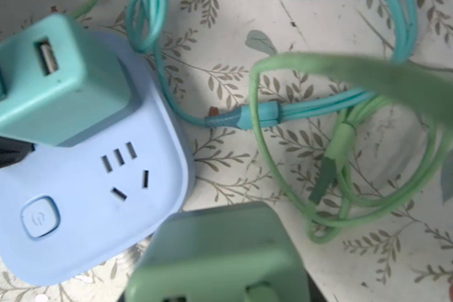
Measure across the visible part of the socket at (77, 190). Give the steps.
True size ≈ 10.3 cm
Endpoints: (11, 272), (159, 90)
Size in pixels = √((159 − 11)² + (272 − 90)²) = 235 px
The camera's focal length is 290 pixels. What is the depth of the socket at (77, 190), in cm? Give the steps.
Depth = focal length × true size / size in pixels = 290 × 10.3 / 235 = 12.7 cm
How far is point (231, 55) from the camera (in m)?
0.167
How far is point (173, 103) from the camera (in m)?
0.162
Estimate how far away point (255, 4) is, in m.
0.169
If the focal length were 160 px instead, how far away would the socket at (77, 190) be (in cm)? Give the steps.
Depth = focal length × true size / size in pixels = 160 × 10.3 / 235 = 7.0 cm
